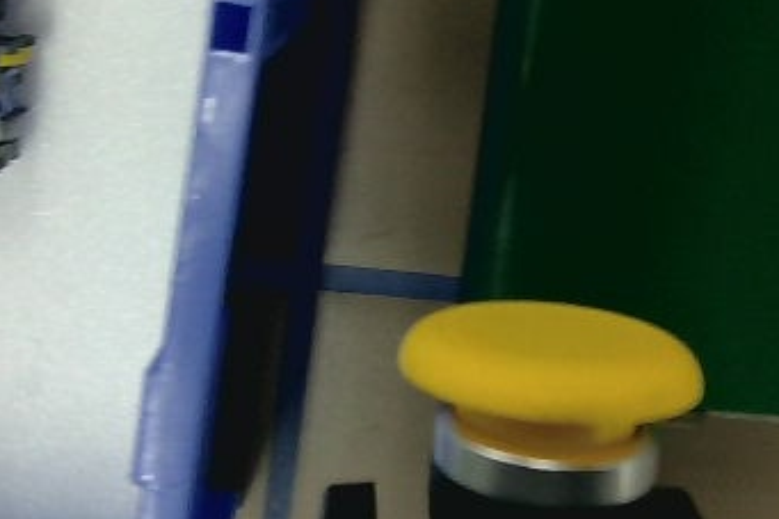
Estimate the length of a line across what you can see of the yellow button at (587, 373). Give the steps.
True size ≈ 4.6 cm
Opposite edges: (400, 351), (702, 387)
Apparent size = √((702 - 400)² + (387 - 351)²) = 304 px
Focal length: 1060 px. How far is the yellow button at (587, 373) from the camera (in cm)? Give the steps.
Depth = focal length · true size / apparent size = 1060 · 4.6 / 304 = 16.0 cm
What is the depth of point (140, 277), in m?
0.362
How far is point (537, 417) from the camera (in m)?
0.147
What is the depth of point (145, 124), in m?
0.351
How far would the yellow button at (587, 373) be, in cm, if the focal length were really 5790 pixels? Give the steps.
Depth = focal length · true size / apparent size = 5790 · 4.6 / 304 = 87.6 cm
